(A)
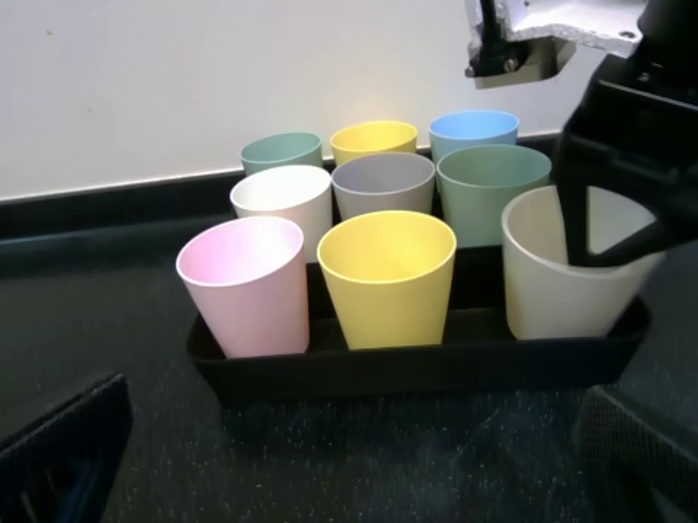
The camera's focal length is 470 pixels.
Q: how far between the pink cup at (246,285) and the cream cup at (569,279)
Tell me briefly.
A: About 161 mm apart.
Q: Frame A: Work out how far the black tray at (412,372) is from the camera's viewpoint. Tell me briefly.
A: The black tray at (412,372) sits about 271 mm away.
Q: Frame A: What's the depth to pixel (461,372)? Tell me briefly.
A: Around 270 mm.
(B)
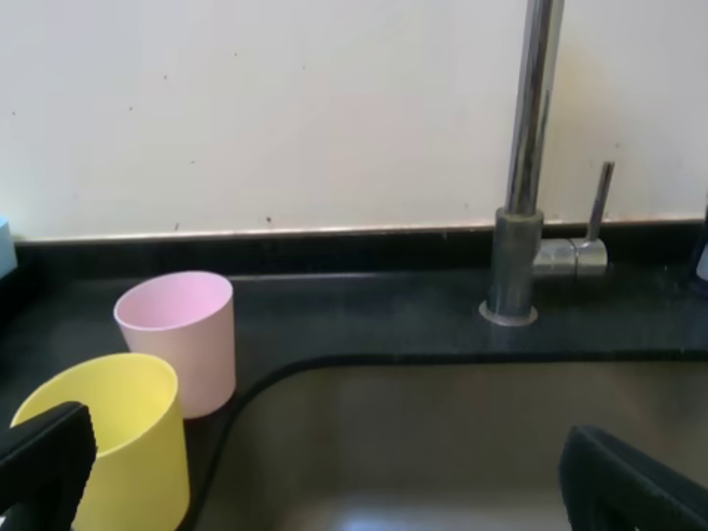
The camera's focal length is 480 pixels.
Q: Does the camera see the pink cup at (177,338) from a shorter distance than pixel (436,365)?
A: Yep.
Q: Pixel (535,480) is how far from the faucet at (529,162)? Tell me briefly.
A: 220 mm
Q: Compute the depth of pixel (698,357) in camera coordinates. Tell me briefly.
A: The depth is 387 mm.
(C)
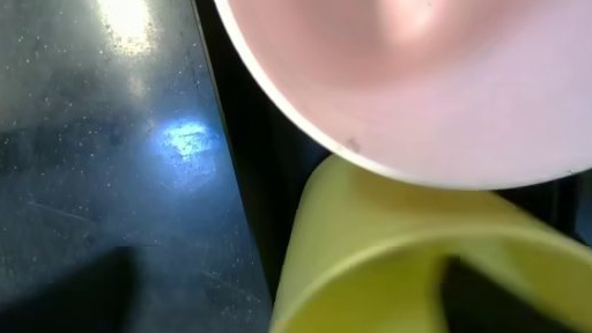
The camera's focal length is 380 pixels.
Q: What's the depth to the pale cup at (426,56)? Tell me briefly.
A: The camera is 130 mm from the pale cup at (426,56).
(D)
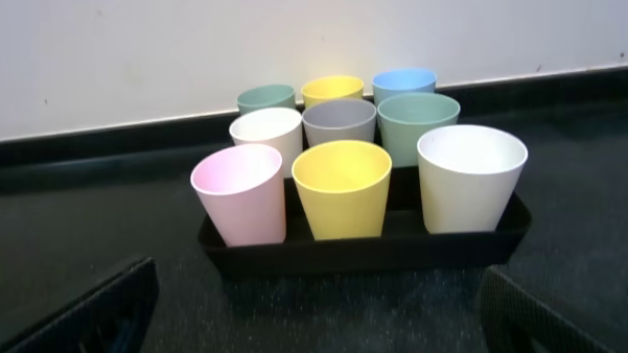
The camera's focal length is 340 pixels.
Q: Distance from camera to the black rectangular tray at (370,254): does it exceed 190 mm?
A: Yep.
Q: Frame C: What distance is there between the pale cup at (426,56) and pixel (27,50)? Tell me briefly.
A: That's roughly 142 mm.
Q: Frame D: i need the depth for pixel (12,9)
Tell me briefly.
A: Maybe 414 mm.
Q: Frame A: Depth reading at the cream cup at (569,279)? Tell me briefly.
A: It's 232 mm away.
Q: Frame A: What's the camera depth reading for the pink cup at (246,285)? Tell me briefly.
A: Its depth is about 247 mm.
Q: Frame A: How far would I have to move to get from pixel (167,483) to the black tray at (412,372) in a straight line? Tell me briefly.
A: Somewhere around 148 mm.
